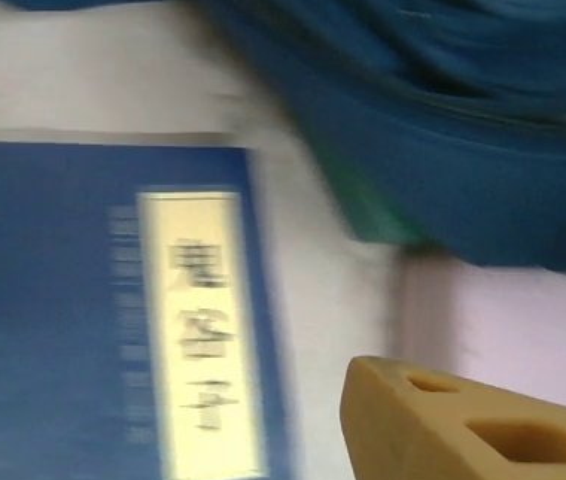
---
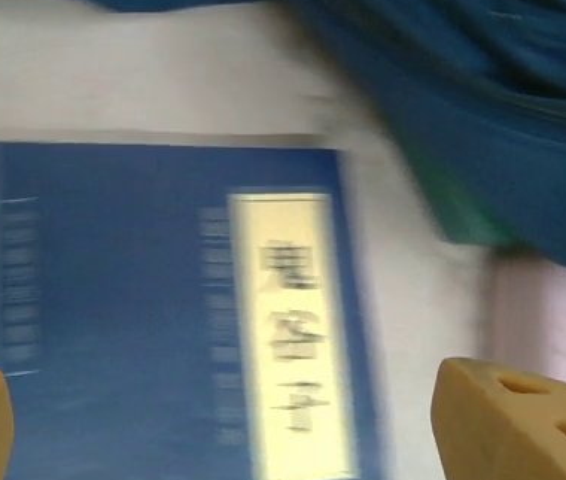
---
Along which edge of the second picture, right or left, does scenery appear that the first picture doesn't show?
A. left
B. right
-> A
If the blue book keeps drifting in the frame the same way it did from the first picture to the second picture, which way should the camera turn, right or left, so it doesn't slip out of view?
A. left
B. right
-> B
